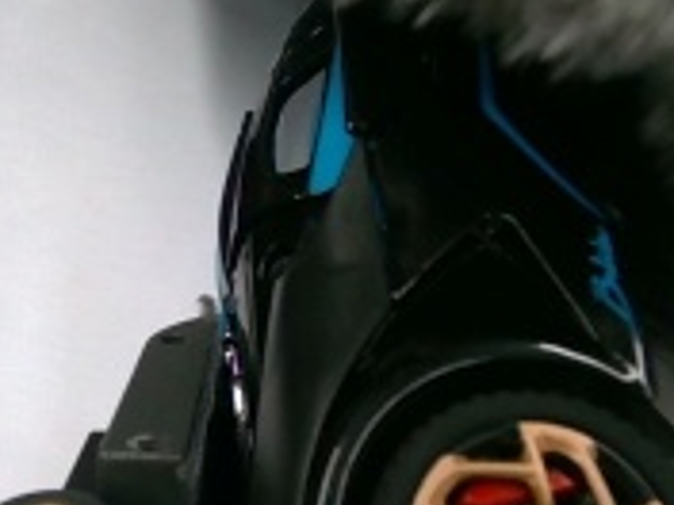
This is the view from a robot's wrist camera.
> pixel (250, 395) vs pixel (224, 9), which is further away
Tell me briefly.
Between pixel (250, 395) and pixel (224, 9), the object deeper in the scene is pixel (224, 9).
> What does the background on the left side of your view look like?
A plain, pale grey surface.
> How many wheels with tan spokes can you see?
You can see one wheel with tan spokes, partly cut off at the bottom.
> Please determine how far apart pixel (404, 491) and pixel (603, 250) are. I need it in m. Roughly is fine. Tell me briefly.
distance from pixel (404, 491) to pixel (603, 250) is roughly 0.03m
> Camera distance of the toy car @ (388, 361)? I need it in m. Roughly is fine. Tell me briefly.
Measured from the camera, the toy car @ (388, 361) is 0.07m away.
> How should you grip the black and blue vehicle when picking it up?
Hold it gently by its solid body, avoiding the thin parts at its edge and the wheel.
